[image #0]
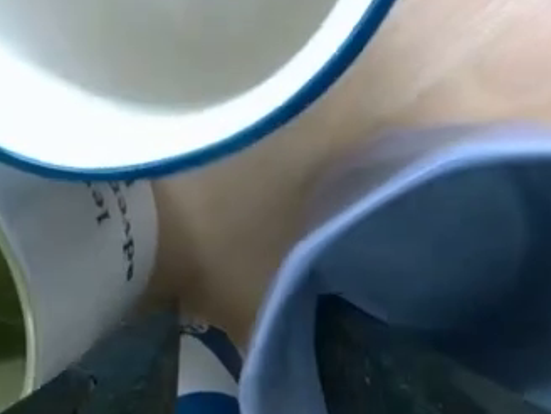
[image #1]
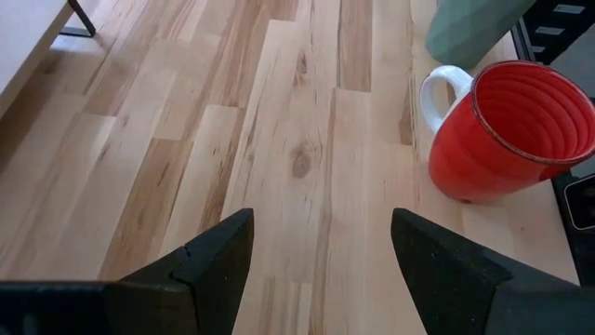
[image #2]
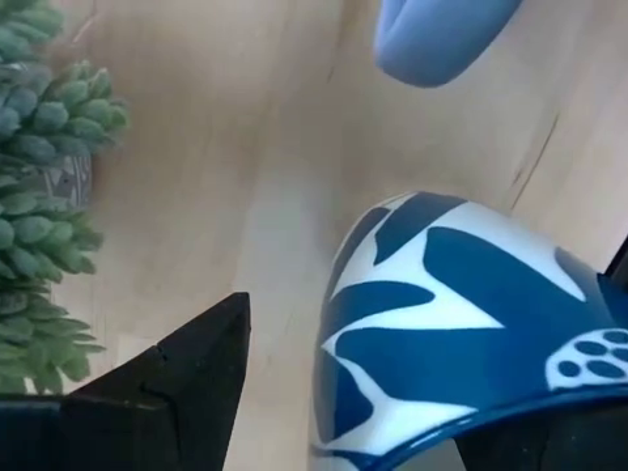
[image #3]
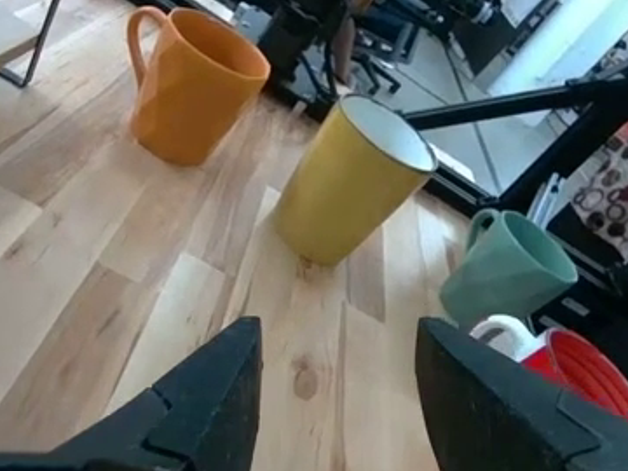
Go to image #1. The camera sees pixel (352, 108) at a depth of 33.0 cm.
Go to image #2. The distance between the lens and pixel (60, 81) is 8.1 cm.
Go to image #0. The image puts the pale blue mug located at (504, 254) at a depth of 16.5 cm.
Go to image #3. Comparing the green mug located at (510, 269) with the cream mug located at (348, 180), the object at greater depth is the green mug.
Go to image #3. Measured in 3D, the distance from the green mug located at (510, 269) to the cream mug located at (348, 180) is 17.8 cm.
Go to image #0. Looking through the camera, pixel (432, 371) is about 7.5 cm away.
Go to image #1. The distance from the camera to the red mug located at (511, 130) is 26.0 cm.
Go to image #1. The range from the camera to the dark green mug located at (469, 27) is 31.2 cm.
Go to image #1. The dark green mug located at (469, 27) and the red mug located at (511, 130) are 12.6 cm apart.
